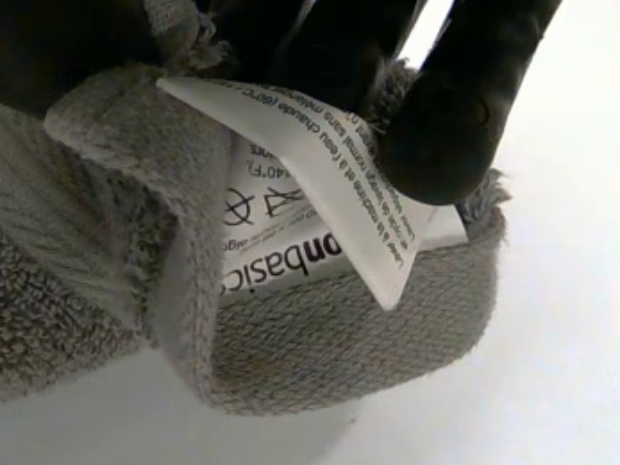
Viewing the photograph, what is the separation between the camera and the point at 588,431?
0.731ft

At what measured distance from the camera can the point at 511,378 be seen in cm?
21.8

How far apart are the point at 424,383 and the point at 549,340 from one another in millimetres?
55

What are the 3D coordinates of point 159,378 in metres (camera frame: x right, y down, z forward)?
(-0.035, 0.034, 0.163)

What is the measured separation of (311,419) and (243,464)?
0.89 inches

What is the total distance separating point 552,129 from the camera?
0.30 m

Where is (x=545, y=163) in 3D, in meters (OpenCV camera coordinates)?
(0.090, -0.027, 0.285)

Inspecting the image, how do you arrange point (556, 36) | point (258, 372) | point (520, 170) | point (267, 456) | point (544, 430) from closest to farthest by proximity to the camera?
point (258, 372) → point (267, 456) → point (544, 430) → point (520, 170) → point (556, 36)

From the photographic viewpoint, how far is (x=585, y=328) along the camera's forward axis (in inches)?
9.66

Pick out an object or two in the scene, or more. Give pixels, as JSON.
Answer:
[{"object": "white care label", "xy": [336, 220]}]

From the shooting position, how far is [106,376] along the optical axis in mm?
156

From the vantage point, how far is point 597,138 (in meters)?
0.31

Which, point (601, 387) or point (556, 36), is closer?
point (601, 387)

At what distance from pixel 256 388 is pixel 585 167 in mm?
209

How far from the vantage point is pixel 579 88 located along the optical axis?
327 millimetres

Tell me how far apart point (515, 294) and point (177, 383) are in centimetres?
12.2

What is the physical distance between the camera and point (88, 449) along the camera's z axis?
147 mm

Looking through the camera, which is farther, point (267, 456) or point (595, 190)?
point (595, 190)
